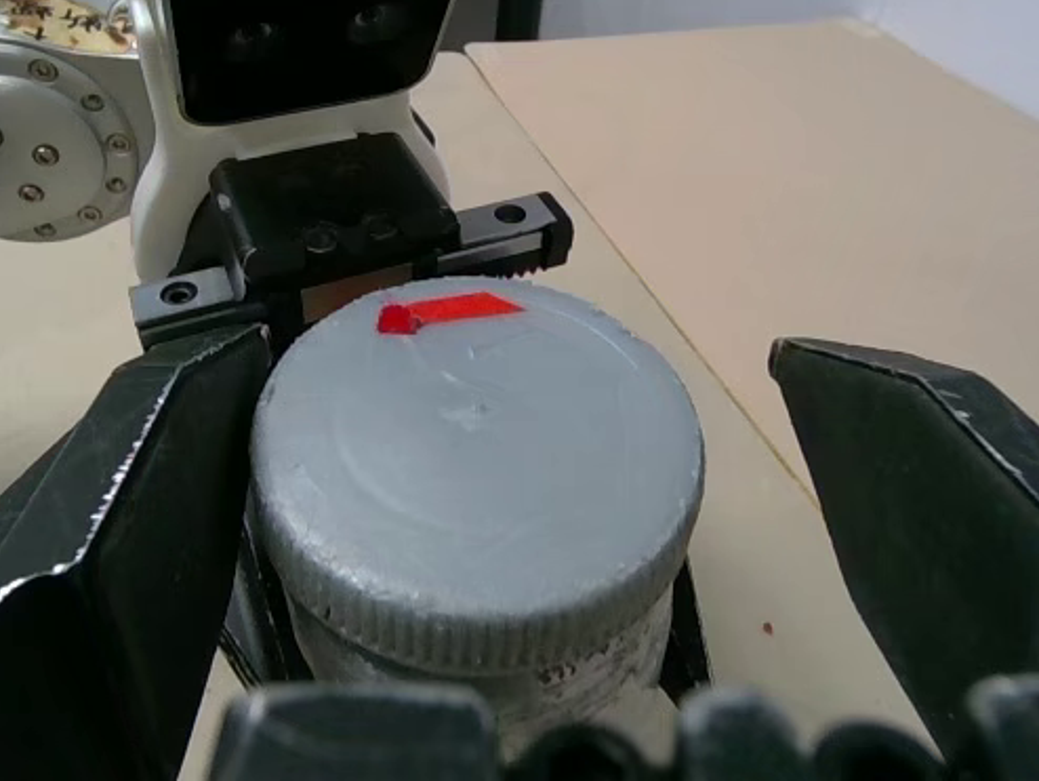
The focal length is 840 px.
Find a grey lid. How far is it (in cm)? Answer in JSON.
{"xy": [478, 487], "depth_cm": 8.0}
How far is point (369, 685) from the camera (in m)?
0.077
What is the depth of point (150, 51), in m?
0.122
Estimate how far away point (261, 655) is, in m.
0.105
